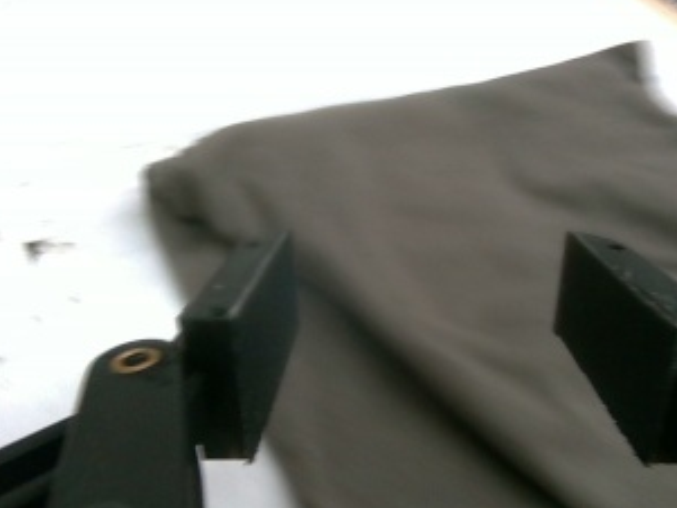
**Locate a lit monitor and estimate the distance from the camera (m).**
I can't find the lit monitor in this picture.

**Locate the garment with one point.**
(489,192)

